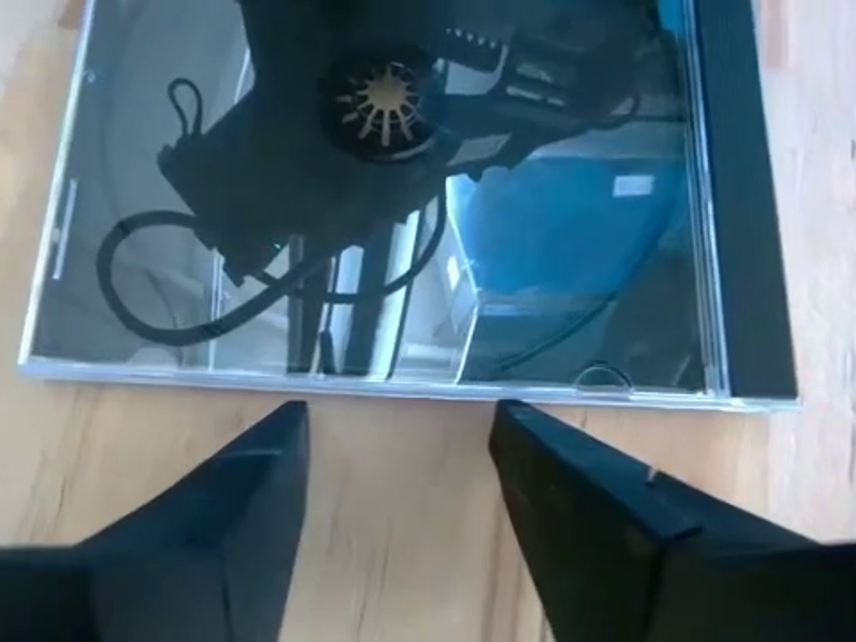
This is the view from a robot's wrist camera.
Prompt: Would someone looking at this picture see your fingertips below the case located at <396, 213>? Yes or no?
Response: yes

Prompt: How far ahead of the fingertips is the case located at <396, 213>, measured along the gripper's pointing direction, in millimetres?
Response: 15 millimetres

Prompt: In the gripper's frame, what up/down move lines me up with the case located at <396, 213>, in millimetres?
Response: up: 36 millimetres

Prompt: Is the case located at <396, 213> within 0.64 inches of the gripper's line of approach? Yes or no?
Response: no

